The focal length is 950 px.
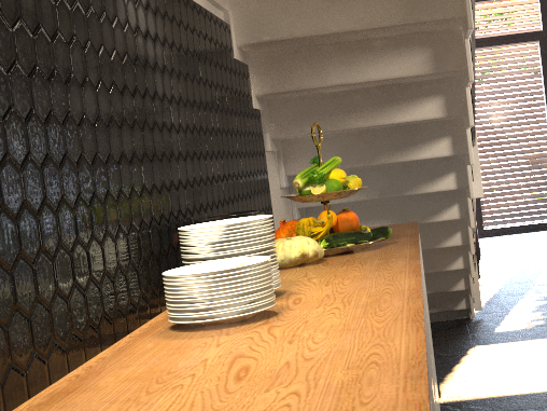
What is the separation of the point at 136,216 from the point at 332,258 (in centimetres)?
94

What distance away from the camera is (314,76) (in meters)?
3.81

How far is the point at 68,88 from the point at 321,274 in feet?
3.22

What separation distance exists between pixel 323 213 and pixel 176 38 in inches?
28.4

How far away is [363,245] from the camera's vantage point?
2974 millimetres

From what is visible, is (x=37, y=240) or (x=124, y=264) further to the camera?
(x=124, y=264)

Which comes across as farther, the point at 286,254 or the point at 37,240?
the point at 286,254

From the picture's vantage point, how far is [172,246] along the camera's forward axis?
237cm

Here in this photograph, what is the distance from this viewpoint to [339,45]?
149 inches

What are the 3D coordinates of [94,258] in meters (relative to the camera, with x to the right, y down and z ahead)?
(-0.33, 0.10, 1.82)

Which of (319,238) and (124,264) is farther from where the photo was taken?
(319,238)

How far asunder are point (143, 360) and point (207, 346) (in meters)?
0.11

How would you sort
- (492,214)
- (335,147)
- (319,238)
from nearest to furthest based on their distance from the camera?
(319,238) < (335,147) < (492,214)

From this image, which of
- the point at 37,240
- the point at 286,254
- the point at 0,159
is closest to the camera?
the point at 0,159

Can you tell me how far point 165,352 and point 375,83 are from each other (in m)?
2.38

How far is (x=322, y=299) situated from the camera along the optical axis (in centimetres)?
208

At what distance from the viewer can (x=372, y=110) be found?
407 centimetres

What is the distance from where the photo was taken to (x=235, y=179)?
326 centimetres

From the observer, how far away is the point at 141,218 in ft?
7.03

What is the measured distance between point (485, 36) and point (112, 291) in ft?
33.4

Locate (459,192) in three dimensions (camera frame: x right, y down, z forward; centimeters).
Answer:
(97, -7, 491)

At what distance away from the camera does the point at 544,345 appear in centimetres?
524

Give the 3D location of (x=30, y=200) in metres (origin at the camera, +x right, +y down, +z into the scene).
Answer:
(-0.38, -0.01, 1.56)
